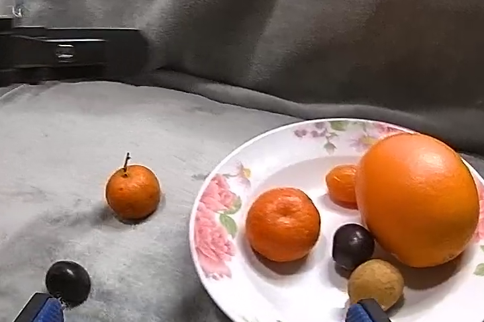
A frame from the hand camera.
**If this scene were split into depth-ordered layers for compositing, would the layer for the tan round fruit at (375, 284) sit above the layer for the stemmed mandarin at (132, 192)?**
Yes

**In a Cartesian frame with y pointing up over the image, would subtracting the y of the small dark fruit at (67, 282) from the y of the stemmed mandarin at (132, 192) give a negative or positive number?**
Positive

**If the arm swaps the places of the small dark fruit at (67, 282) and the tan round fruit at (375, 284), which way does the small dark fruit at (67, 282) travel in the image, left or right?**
Right

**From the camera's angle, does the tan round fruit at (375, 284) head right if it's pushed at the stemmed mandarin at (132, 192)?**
No

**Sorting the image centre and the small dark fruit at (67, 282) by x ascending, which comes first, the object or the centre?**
The object

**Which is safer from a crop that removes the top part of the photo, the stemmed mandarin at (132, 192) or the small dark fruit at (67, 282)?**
The small dark fruit

